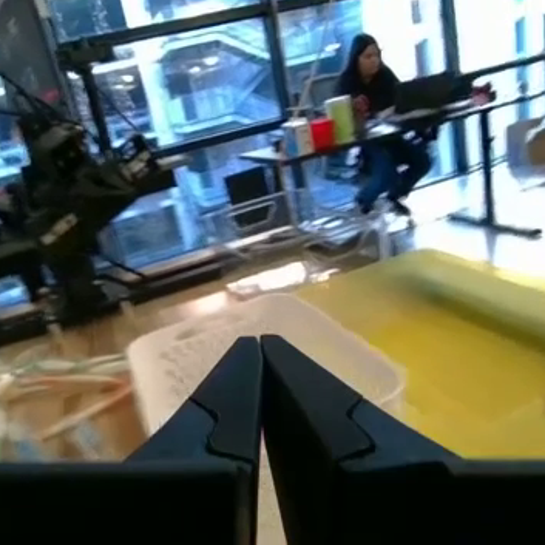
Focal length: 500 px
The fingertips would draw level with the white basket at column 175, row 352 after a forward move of 280 mm.
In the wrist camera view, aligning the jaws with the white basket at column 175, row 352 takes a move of 50 mm to the left and 164 mm down.
